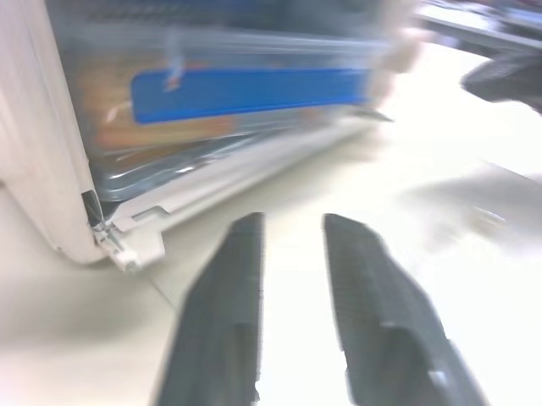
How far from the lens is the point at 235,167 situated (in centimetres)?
20.7

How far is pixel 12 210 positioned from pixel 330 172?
0.230 meters

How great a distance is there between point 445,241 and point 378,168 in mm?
89

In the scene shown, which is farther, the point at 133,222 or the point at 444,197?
the point at 444,197

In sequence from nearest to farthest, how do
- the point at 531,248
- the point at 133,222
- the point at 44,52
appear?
1. the point at 44,52
2. the point at 133,222
3. the point at 531,248

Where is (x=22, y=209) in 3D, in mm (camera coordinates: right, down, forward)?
(-161, 3, 214)

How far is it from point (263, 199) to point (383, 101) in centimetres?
15.3

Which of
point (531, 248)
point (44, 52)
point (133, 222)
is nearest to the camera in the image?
point (44, 52)

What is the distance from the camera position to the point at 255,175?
0.217 meters

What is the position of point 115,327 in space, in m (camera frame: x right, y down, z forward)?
(-0.077, 0.062, 0.165)

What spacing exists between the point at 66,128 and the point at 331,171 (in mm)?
202

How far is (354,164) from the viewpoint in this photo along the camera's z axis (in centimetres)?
29.2

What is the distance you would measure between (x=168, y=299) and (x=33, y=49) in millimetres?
126

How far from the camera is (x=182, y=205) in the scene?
0.176 meters

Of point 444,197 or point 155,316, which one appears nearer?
point 155,316

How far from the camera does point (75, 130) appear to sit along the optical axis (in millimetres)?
127

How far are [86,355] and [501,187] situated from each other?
0.322 metres

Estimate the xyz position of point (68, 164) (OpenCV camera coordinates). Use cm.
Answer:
(-8.1, -1.6, 13.2)

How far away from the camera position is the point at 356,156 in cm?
30.2

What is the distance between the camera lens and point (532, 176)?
30.0 cm

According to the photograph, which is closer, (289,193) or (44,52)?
(44,52)

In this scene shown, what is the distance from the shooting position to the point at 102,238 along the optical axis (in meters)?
0.164

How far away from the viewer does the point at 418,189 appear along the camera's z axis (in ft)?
0.885
